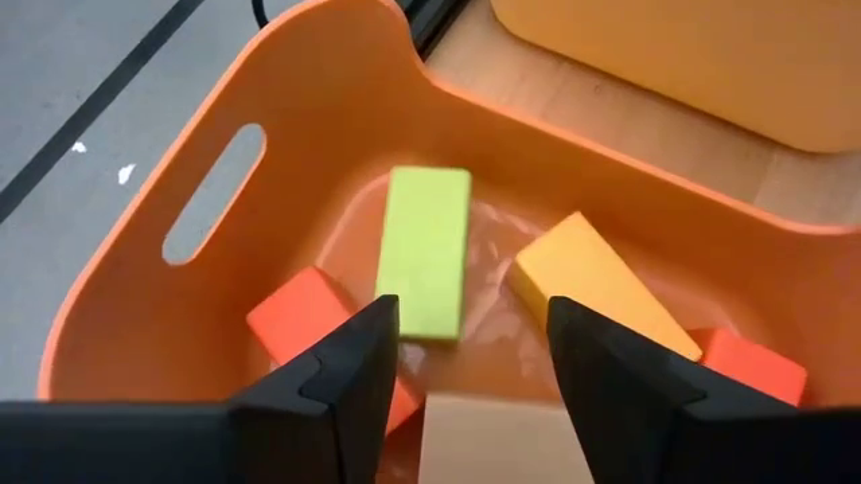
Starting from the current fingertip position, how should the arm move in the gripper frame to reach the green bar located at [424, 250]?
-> Left 1.4cm; up 0.3cm; forward 4.2cm
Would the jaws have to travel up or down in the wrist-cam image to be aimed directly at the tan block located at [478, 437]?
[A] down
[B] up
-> [A]
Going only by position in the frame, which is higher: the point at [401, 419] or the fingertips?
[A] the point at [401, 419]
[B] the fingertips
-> [B]
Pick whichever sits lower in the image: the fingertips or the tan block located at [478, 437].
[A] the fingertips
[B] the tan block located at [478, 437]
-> [B]
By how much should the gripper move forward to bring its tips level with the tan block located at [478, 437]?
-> 0.7cm
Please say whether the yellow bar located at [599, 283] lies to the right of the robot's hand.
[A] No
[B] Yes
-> [B]
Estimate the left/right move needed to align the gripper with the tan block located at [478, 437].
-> Right 0.3cm
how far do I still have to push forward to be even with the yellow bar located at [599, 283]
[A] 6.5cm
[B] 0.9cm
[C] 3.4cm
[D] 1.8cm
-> [C]
